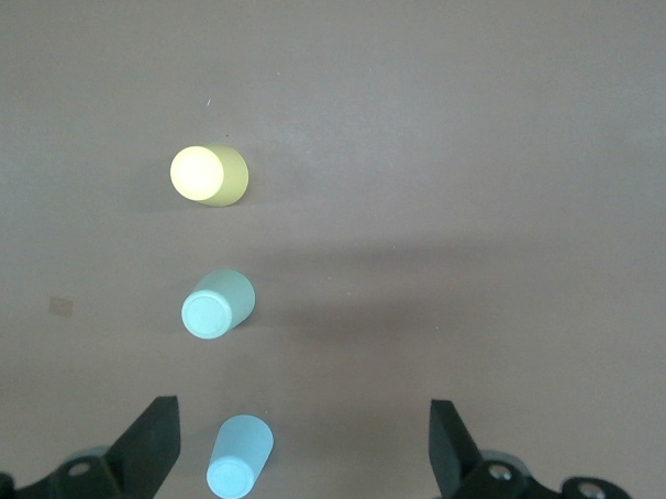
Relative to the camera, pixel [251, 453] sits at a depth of 51.1 cm.
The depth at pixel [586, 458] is 57.1 cm.
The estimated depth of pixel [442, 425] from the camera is 13.0 cm.
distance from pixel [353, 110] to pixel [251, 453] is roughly 43.3 cm
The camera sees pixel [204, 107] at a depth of 51.9 cm.
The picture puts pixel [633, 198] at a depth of 52.2 cm.
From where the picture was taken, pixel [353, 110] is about 51.5 cm away.
